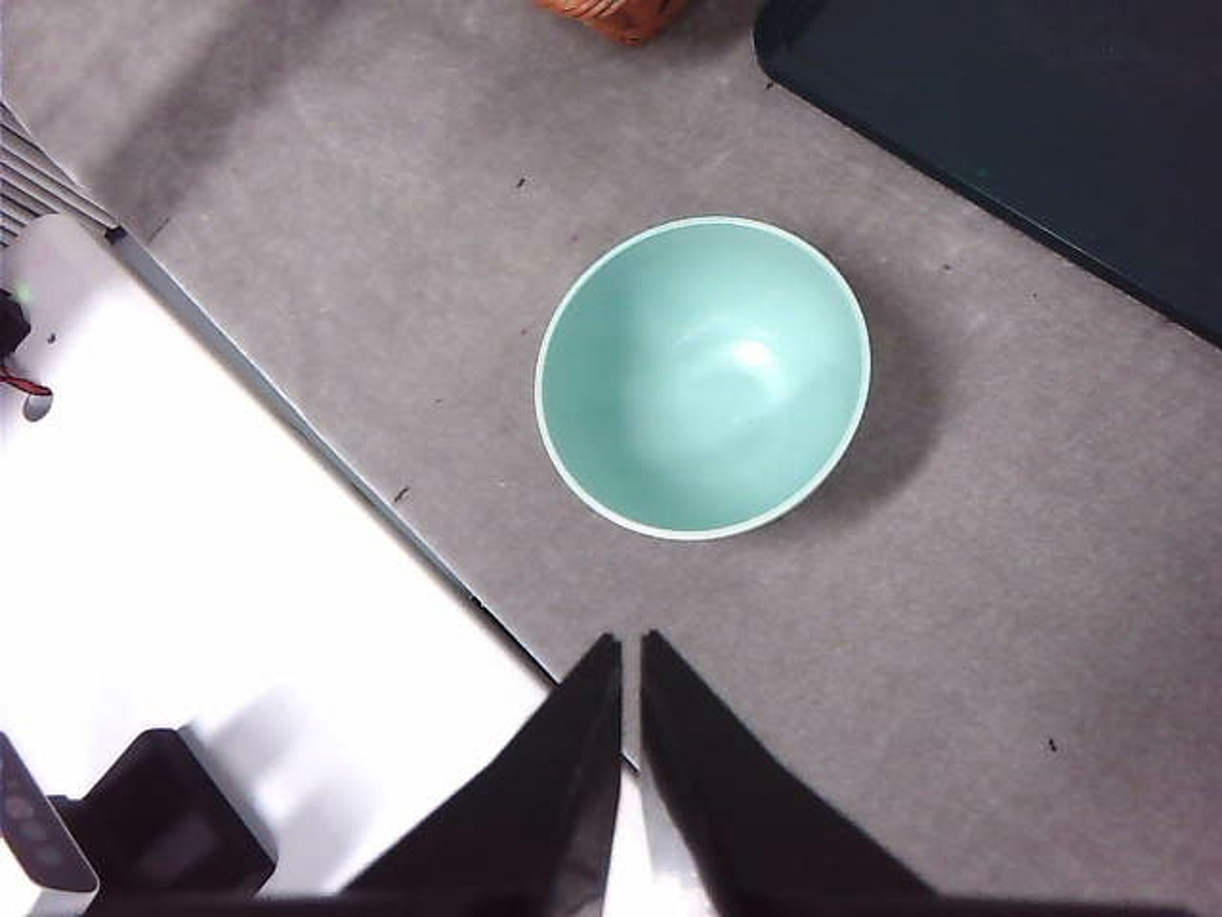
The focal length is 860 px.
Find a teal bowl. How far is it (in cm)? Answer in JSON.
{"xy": [701, 377], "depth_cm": 36.2}
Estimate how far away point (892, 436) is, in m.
0.334
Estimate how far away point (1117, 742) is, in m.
0.286
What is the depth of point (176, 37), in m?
0.511
